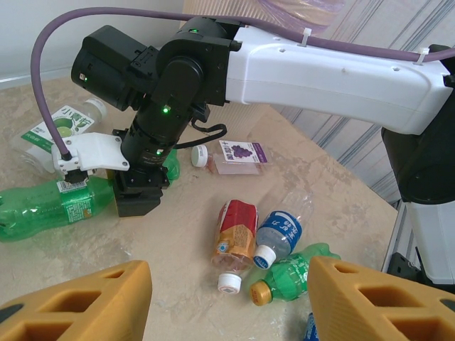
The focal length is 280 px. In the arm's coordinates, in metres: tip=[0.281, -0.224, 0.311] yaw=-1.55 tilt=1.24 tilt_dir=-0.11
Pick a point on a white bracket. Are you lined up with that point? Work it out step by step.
White bracket: pixel (94, 150)
Spot straight below the gripper: below the image
Gap right in the image ~ -0.097 m
Gap up in the image ~ 0.190 m
Image right, in the arm's axes = (cos(yaw), sin(yaw)) = (cos(-1.55), sin(-1.55)) = (0.021, -1.000)
Image up, in the arm's axes = (-sin(yaw), cos(yaw)) = (1.000, 0.021)
Move = gap right * image right + gap up * image up = -0.097 * (0.021, -1.000) + 0.190 * (1.000, 0.021) = (0.188, 0.101) m
Goal = tip + move = (0.281, -0.224) + (0.188, 0.101) = (0.469, -0.123) m
Length of the move = sqrt(0.188**2 + 0.101**2) = 0.213 m
Lined up (within 0.02 m)? 0.213 >= 0.02, so no
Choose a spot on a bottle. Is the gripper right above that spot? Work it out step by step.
Bottle: pixel (283, 283)
Spot straight below the gripper: below the image
Gap right in the image ~ 0.180 m
Gap up in the image ~ 0.109 m
Image right, in the arm's axes = (cos(yaw), sin(yaw)) = (cos(-1.55), sin(-1.55)) = (0.021, -1.000)
Image up, in the arm's axes = (-sin(yaw), cos(yaw)) = (1.000, 0.021)
Move = gap right * image right + gap up * image up = 0.180 * (0.021, -1.000) + 0.109 * (1.000, 0.021) = (0.113, -0.178) m
Goal = tip + move = (0.281, -0.224) + (0.113, -0.178) = (0.394, -0.402) m
Length of the move = sqrt(0.113**2 + (-0.178)**2) = 0.211 m
Lined up (within 0.02 m)? 0.211 >= 0.02, so no
